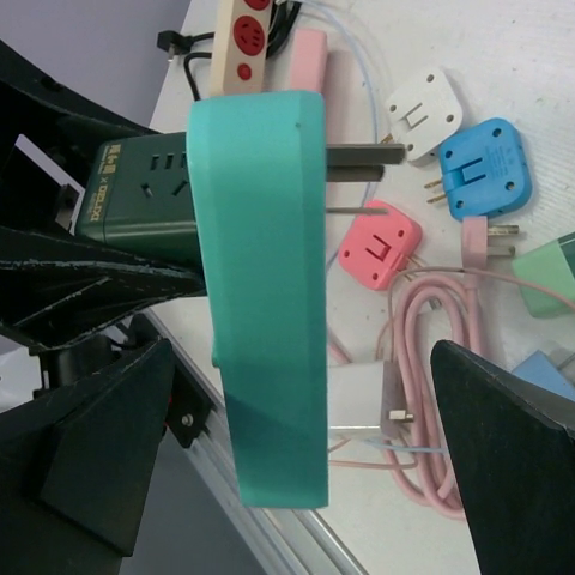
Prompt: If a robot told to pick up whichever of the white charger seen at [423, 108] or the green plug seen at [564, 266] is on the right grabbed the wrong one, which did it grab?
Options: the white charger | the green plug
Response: the white charger

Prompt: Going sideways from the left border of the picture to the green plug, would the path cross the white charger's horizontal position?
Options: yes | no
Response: yes

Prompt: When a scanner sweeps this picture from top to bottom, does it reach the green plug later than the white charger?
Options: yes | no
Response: yes

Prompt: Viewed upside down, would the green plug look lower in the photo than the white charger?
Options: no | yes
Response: no

